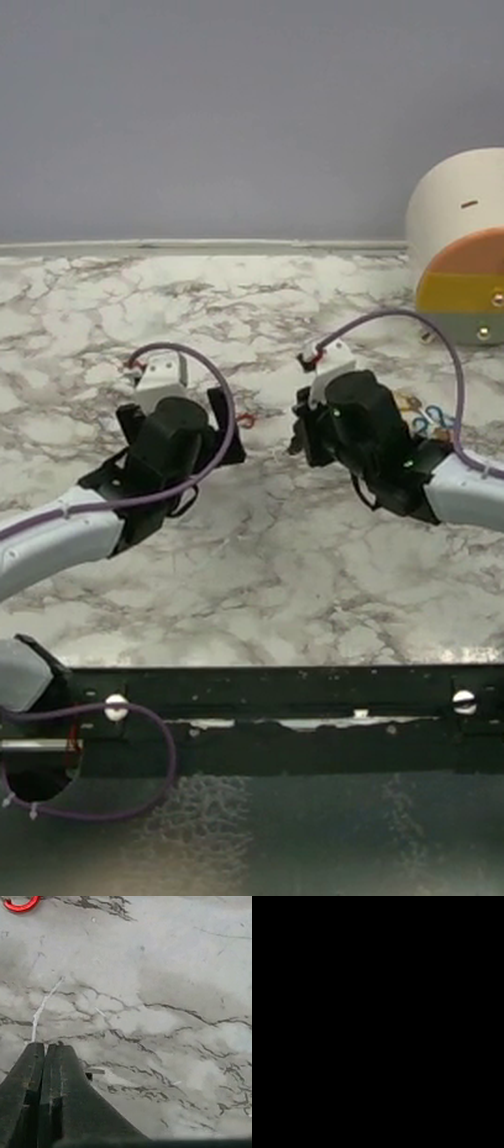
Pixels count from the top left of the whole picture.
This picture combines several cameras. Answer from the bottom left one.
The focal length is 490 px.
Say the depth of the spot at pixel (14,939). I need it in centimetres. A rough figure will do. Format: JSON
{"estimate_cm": 25}

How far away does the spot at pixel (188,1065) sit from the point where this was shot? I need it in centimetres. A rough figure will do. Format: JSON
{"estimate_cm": 25}

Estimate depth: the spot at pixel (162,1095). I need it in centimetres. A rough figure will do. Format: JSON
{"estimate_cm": 25}

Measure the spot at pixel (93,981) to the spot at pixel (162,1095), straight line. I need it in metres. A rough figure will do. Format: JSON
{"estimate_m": 0.07}

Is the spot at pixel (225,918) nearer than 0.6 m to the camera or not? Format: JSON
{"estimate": true}

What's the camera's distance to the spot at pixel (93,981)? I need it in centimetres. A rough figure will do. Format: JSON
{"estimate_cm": 25}

